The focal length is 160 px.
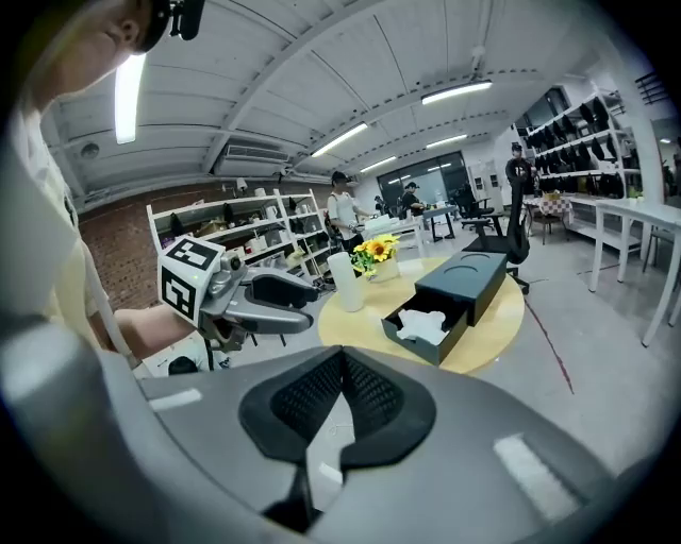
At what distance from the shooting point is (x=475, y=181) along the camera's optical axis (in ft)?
12.75

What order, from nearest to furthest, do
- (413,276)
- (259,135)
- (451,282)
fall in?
(451,282) → (413,276) → (259,135)

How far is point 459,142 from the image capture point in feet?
12.44

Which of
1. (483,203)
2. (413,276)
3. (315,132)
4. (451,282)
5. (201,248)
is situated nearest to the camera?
(201,248)

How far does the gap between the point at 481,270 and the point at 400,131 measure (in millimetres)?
4730

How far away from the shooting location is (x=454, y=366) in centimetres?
20.2

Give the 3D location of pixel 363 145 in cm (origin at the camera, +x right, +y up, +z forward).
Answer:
(53.2, 330.5, 368.5)

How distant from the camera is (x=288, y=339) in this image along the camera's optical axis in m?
1.68

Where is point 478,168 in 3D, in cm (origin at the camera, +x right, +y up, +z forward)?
(424.5, 313.8, 367.7)

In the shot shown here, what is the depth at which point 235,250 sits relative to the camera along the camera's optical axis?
203.1cm

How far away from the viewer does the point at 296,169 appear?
3.82 meters

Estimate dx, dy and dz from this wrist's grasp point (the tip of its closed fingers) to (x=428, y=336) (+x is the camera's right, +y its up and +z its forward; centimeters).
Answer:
(14.8, -6.2, 13.2)

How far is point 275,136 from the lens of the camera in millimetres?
2318

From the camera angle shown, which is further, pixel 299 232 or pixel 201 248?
pixel 299 232

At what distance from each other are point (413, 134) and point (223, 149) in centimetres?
454.0

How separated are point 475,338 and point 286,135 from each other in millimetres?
3655

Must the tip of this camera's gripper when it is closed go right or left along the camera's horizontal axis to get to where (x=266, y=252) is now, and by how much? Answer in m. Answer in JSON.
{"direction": "left", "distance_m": 1.293}

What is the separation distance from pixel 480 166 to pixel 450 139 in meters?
1.30

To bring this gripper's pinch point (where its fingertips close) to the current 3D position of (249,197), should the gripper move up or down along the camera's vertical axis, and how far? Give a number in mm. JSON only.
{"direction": "up", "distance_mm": 1378}

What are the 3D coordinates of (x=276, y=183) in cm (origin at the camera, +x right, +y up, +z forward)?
(-153.4, 192.6, 325.3)

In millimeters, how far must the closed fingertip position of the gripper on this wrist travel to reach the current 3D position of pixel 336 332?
313

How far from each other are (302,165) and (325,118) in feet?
5.46

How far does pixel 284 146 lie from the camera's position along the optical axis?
8.817ft

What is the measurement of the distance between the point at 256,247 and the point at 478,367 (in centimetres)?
269.8

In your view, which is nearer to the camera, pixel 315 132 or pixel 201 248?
pixel 201 248

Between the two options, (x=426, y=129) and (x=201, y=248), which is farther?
(x=426, y=129)

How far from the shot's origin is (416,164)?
15.298 feet
